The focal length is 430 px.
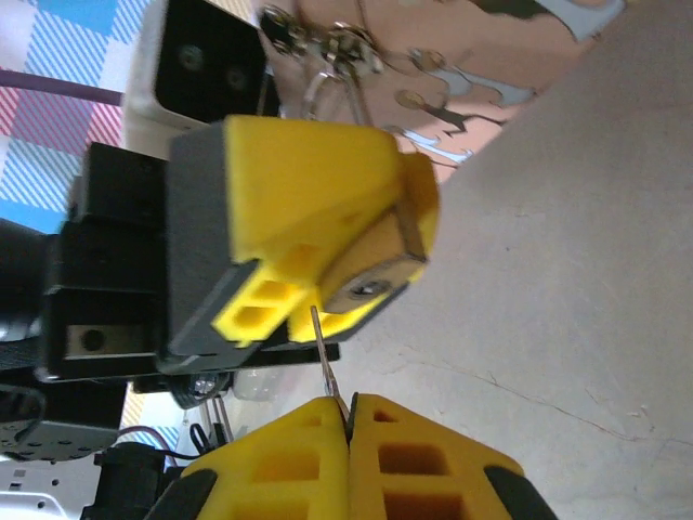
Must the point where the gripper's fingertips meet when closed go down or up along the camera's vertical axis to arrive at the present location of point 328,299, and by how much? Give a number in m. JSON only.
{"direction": "up", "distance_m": 0.026}

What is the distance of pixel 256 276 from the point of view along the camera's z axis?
9.2 centimetres

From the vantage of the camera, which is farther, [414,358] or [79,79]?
[79,79]

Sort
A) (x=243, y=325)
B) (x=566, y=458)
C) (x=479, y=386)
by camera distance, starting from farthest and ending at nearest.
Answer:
(x=479, y=386) → (x=566, y=458) → (x=243, y=325)

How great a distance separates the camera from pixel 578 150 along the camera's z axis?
18.4cm

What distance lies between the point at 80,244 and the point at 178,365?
43mm

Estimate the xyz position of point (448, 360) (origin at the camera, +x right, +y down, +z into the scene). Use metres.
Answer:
(0.057, 0.052, 0.225)

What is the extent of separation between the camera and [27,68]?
57.0 cm

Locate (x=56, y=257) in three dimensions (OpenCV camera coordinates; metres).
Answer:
(-0.076, -0.001, 0.113)

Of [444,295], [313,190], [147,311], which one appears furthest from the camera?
[444,295]

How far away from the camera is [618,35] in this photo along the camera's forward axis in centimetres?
17.9

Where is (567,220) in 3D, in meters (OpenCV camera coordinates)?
(0.097, -0.018, 0.181)

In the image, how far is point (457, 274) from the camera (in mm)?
234

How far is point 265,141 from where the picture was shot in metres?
0.090

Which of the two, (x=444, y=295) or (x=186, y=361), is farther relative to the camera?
(x=444, y=295)

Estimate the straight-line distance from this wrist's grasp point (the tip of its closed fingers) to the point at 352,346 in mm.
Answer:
224

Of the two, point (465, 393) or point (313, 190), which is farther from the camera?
point (465, 393)

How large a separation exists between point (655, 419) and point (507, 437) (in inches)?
2.40

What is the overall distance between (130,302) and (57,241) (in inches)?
1.01

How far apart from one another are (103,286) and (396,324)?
7.44 inches

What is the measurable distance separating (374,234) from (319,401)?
0.037 metres

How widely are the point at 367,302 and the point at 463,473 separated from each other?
56 millimetres

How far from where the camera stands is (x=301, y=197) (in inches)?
3.38

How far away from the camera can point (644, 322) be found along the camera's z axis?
0.480 feet

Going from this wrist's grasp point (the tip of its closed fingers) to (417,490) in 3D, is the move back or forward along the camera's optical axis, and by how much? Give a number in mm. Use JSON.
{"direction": "back", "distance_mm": 35}

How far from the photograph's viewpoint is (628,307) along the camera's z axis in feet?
0.499

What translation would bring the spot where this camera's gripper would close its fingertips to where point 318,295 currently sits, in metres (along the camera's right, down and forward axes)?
(-0.007, -0.027, 0.014)
